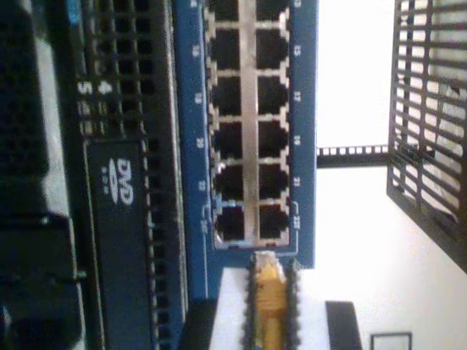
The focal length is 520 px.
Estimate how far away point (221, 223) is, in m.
0.173
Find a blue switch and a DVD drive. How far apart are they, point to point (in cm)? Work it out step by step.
Blue switch: pixel (306, 95), depth ~ 16.4 cm
DVD drive: pixel (119, 187), depth ~ 15.4 cm
Offset in the image plane ~ 6.3 cm
Depth offset = 16.4 - 15.4 = 1.0 cm
Straight-line distance = sqrt(offset in the image plane**2 + depth offset**2) = sqrt(6.3**2 + 1.0**2) = 6.4 cm
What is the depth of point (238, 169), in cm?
16.9
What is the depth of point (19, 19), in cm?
13.6
